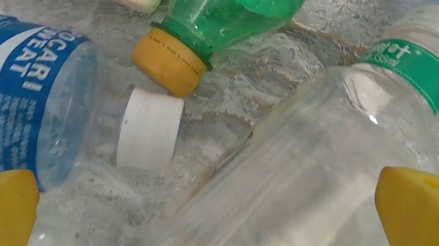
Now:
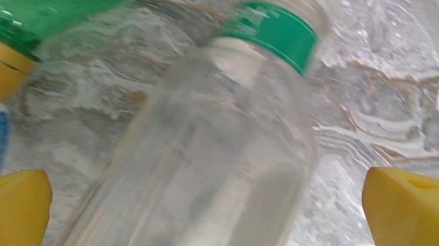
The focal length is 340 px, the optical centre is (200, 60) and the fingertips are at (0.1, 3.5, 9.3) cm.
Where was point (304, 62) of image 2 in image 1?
out of view
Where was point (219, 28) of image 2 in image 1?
[346, 54]
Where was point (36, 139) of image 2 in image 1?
[190, 135]
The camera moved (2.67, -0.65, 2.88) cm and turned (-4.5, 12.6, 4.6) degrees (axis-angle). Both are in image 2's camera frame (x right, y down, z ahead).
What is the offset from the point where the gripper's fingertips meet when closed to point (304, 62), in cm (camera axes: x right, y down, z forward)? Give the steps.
Same point in image 1: out of view, so can't triangulate
Depth ≈ 12.4 cm
Right of the camera = (x - centre x) × depth / focal length = (304 - 200) × 12.4 / 340 = 3.8 cm
Down from the camera = (y - centre y) × depth / focal length = (62 - 60) × 12.4 / 340 = 0.1 cm
From the fingertips = (right, down, depth) - fingertips = (3.8, 0.1, 12.4) - (0.1, 3.5, 9.3) = (3.7, -3.4, 3.1) cm
Would the fingertips close on that exact spot? no
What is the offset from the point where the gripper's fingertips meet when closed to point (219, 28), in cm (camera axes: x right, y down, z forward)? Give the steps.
Same point in image 1: (346, 54)
Lens distortion: small
Corrected for the turn = (346, 54) rotated by (4.5, -12.6, -4.6) degrees = (263, 20)
Disparity in x = 263 - 219 = 44 px
Pixels from centre = 263 - 200 = 63 px
Depth = (focal length × move right - pixels from centre × move ahead) / disparity = (340 × 2.67 - 63 × 2.88) / 44 = (907.8 - 181.44) / 44 = 726.36 / 44 = 16.5 cm
Right of the camera = (x - centre x) × depth / focal length = (219 - 200) × 16.5 / 340 = 0.9 cm
Down from the camera = (y - centre y) × depth / focal length = (28 - 60) × 16.5 / 340 = -1.6 cm
From the fingertips = (right, down, depth) - fingertips = (0.9, -1.6, 16.5) - (0.1, 3.5, 9.3) = (0.8, -5.1, 7.2) cm
Would the fingertips close on that exact spot? no
